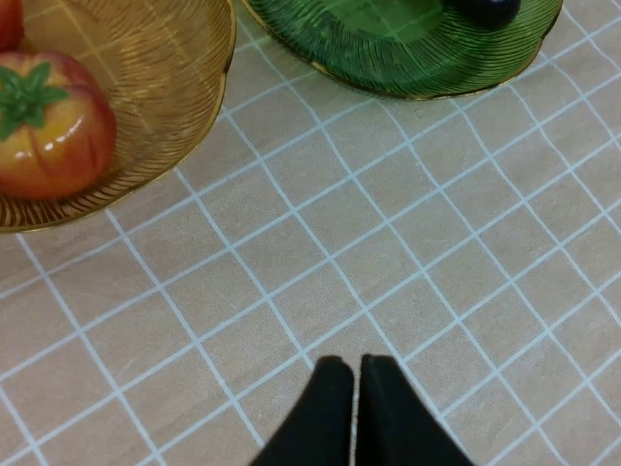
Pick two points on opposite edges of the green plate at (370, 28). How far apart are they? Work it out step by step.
Physical size: about 18.7 cm
Edge pixels: (276, 38), (542, 38)
Size in pixels = 542 - 276 = 266 px
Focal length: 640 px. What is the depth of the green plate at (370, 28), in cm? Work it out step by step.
Distance from the camera = focal length * physical size / size in pixels = 640 * 18.7 / 266 = 45.0 cm
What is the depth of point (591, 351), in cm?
42.6
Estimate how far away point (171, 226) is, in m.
0.39
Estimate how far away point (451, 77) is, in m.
0.46
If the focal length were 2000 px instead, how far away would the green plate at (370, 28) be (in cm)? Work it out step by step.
Distance from the camera = focal length * physical size / size in pixels = 2000 * 18.7 / 266 = 140.6 cm
